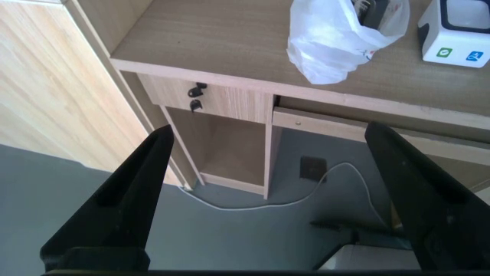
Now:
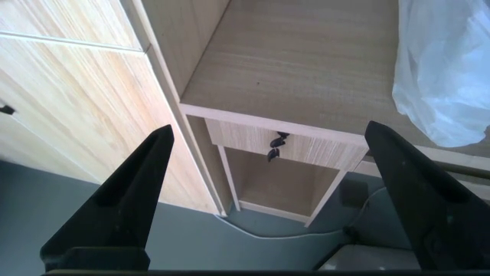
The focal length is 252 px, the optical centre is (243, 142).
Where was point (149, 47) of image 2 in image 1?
[68, 0]
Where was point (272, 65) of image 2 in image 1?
[194, 28]
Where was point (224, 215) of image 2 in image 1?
[188, 187]
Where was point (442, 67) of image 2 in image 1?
[302, 13]
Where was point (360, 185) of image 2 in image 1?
[318, 161]
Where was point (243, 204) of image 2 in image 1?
[206, 177]
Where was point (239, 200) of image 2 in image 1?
[200, 172]
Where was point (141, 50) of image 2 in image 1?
[59, 3]
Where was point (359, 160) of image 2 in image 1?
[271, 110]
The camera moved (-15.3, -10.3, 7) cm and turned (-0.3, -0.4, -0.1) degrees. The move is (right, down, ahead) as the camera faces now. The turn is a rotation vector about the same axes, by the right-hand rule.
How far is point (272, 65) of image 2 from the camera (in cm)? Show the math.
In image 1: (194, 28)
Lens distortion: small
Corrected for the turn = (194, 28) rotated by (0.3, 0.4, 0.1) degrees = (196, 26)
Shift in x = 196 - 272 = -76 px
Pixels from centre = 196 - 243 = -47 px
Depth = (focal length * move right - pixels from centre * move ahead) / shift = (252 * (-15.3) - (-47) * 7) / (-76) = (-3855.6 - (-329)) / (-76) = -3526.6 / (-76) = 46.4 cm
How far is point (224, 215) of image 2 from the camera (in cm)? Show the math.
In image 1: (188, 187)
Lens distortion: small
Corrected for the turn = (188, 187) rotated by (0.3, 0.4, 0.1) degrees = (190, 185)
Shift in x = 190 - 224 = -34 px
Pixels from centre = 190 - 243 = -53 px
Depth = (focal length * move right - pixels from centre * move ahead) / shift = (252 * (-15.3) - (-53) * 7) / (-34) = (-3855.6 - (-371)) / (-34) = -3484.6 / (-34) = 102.5 cm
